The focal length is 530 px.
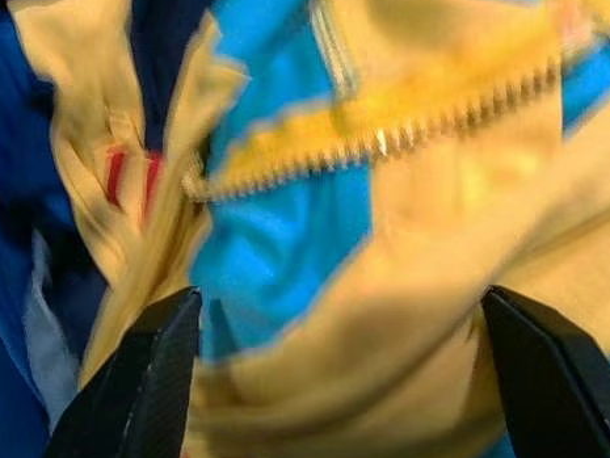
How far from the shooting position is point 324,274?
0.110m

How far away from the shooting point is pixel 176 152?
0.457 ft

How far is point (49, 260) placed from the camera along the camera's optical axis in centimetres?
19.7

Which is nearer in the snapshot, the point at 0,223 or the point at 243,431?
the point at 243,431

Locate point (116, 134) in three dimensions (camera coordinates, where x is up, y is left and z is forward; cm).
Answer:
(3.3, 6.6, 18.2)

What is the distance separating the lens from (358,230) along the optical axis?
0.109 metres

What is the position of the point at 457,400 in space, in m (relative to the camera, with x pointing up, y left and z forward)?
(-0.033, -0.029, 0.102)

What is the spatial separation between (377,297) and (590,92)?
6.4 cm

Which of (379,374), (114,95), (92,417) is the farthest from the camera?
(114,95)

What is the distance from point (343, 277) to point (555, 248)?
0.143 feet

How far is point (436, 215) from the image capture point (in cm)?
10.8

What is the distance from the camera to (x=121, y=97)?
182 mm

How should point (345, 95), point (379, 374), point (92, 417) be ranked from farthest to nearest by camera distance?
point (345, 95), point (379, 374), point (92, 417)

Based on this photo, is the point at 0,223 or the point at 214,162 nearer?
the point at 214,162

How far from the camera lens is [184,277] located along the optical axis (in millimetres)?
129

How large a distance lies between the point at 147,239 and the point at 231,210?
0.034 m

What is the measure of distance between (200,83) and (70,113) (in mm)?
71

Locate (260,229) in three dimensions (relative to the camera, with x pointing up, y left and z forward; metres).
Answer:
(0.000, 0.010, 0.119)

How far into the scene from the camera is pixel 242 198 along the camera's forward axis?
12.4 centimetres

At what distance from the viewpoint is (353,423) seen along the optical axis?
102 mm

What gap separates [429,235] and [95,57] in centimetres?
14.3

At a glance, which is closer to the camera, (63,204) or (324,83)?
(324,83)

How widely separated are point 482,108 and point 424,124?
12 mm
